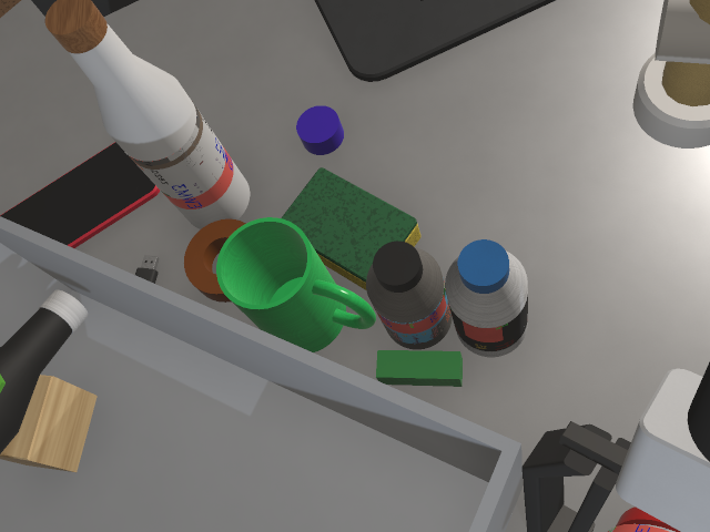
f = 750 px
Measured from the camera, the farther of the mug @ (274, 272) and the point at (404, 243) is the mug @ (274, 272).
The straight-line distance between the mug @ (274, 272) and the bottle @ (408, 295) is 13 cm.
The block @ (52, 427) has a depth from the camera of 53 cm.
